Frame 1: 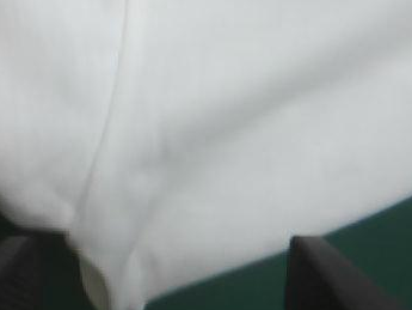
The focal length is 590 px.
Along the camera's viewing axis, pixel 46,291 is 18.3 cm out.
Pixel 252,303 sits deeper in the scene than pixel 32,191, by 3.4 cm.
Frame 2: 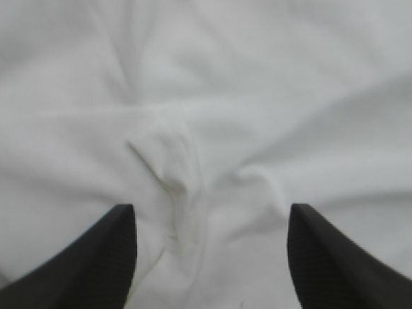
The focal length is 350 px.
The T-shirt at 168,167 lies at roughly 19.3 cm from the camera.
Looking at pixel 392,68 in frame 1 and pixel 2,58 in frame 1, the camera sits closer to pixel 2,58 in frame 1.
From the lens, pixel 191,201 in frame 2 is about 19.8 cm away.
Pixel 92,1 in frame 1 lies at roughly 16.6 cm from the camera.
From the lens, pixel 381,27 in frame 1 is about 18.7 cm away.
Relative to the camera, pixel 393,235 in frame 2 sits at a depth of 22.1 cm.
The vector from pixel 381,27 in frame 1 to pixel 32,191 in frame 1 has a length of 11.8 cm.
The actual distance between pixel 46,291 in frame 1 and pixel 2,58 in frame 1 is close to 7.3 cm.
